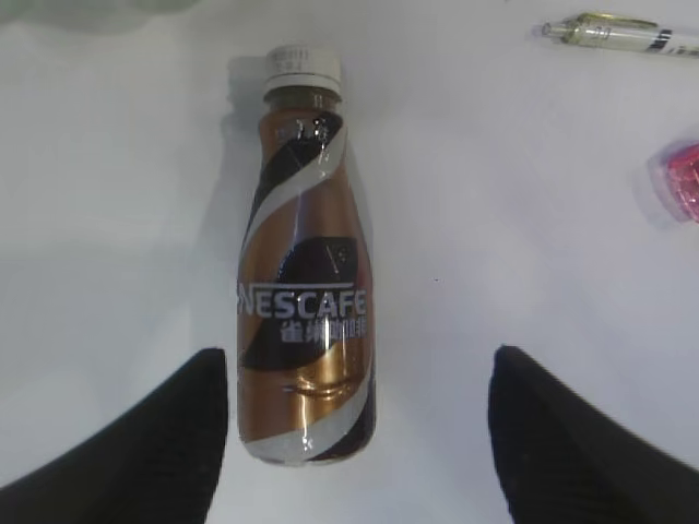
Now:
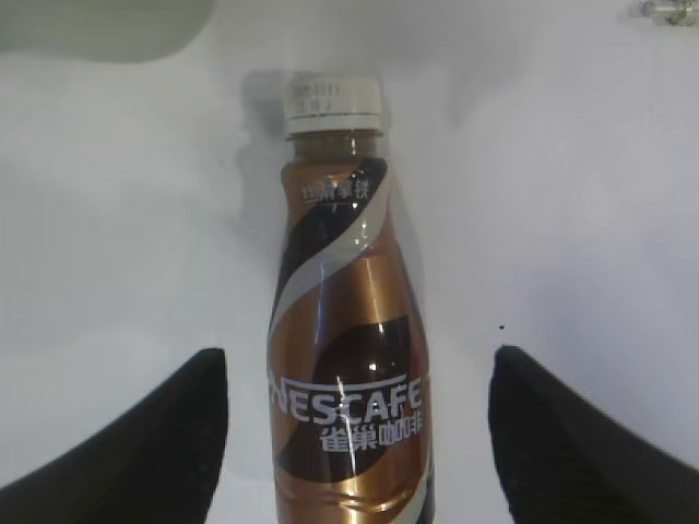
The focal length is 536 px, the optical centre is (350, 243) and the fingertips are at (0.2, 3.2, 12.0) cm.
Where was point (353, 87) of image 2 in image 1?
[319, 56]
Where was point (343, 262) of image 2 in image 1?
[308, 186]
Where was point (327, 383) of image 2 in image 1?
[288, 282]
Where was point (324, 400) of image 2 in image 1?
[285, 296]
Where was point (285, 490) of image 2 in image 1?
[247, 387]
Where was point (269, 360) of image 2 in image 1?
[239, 277]
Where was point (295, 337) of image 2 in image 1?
[264, 247]
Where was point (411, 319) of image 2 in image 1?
[359, 244]
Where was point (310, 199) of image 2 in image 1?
[281, 139]
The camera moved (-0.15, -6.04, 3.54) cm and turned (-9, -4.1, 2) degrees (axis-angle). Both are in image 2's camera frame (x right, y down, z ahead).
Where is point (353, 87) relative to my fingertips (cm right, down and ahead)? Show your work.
In image 1: (319, 56)
Lens distortion: small
With the camera's turn undone = (319, 56) rotated by (9, 4.1, -2) degrees = (348, -44)
Shift in y = -44 − 87 = -131 px
Pixels from centre = -44 − 243 = -287 px
Depth = (focal length × move down − pixels from centre × move ahead) / shift = (536 × (-6.04) − (-287) × 3.54) / (-131) = (-3237.44 − (-1015.98)) / (-131) = -2221.46 / (-131) = 17.0 cm
Right of the camera = (x − centre x) × depth / focal length = (353 − 350) × 17.0 / 536 = 0.1 cm
Down from the camera = (y − centre y) × depth / focal length = (87 − 243) × 17.0 / 536 = -4.9 cm
Offset = (right, down, depth) − fingertips = (0.1, -4.9, 17.0) − (0.2, 3.2, 12.0) = (-0.1, -8.1, 5.0) cm
Is that point where the fingertips would close? no
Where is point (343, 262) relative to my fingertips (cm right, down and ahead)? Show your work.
In image 1: (308, 186)
Lens distortion: small
With the camera's turn undone = (308, 186) rotated by (9, 4.1, -2) degrees = (342, 100)
Shift in y = 100 − 262 = -162 px
Pixels from centre = 100 − 243 = -143 px
Depth = (focal length × move down − pixels from centre × move ahead) / shift = (536 × (-6.04) − (-143) × 3.54) / (-162) = (-3237.44 − (-506.22)) / (-162) = -2731.22 / (-162) = 16.9 cm
Right of the camera = (x − centre x) × depth / focal length = (343 − 350) × 16.9 / 536 = -0.2 cm
Down from the camera = (y − centre y) × depth / focal length = (262 − 243) × 16.9 / 536 = 0.6 cm
Offset = (right, down, depth) − fingertips = (-0.2, 0.6, 16.9) − (0.2, 3.2, 12.0) = (-0.4, -2.6, 4.9) cm
Is that point where the fingertips would close? no
